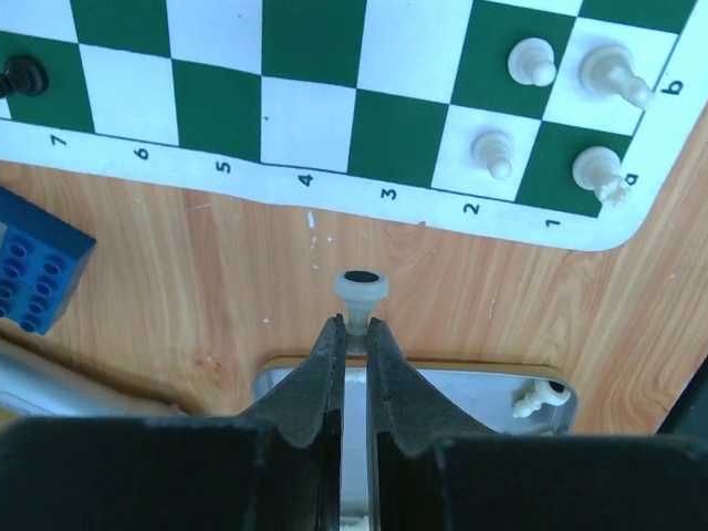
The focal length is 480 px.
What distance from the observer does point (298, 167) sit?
20.8 centimetres

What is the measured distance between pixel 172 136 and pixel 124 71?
3.0 centimetres

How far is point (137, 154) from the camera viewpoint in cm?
21.3

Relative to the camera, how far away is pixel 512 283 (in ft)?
0.767

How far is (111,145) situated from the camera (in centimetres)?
21.2

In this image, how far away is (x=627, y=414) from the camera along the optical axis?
0.279 meters

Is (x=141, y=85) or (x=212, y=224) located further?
(x=212, y=224)

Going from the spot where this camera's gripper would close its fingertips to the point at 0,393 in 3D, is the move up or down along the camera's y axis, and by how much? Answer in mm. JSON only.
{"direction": "down", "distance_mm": 53}

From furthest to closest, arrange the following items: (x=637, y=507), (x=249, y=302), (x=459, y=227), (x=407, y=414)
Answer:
1. (x=249, y=302)
2. (x=459, y=227)
3. (x=407, y=414)
4. (x=637, y=507)

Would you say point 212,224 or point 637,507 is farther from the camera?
point 212,224

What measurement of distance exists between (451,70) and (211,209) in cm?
12.4

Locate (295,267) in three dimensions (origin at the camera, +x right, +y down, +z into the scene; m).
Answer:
(-0.029, 0.001, 0.242)

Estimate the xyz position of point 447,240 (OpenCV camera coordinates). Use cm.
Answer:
(4.4, -1.2, 22.4)

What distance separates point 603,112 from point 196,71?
16.0 centimetres

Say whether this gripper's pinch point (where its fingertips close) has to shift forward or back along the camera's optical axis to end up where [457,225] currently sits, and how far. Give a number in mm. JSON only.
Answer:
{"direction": "forward", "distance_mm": 68}

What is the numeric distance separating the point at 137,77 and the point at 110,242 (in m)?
0.090

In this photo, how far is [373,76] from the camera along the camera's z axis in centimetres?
18.5

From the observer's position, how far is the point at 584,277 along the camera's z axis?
0.748 feet

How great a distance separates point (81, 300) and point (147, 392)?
7.7 centimetres

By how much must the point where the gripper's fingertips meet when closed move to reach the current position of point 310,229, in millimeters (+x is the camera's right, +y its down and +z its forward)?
(-22, -36, 79)

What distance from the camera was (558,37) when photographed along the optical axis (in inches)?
6.69

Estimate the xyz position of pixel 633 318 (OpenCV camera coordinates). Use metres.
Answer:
(0.142, 0.027, 0.238)

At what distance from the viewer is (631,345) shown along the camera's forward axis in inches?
9.81

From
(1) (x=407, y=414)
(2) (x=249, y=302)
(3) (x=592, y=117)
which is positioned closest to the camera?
(1) (x=407, y=414)

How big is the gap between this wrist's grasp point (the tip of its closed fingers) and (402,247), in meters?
0.087

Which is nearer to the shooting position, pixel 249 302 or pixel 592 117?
pixel 592 117

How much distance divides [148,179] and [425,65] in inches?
5.20
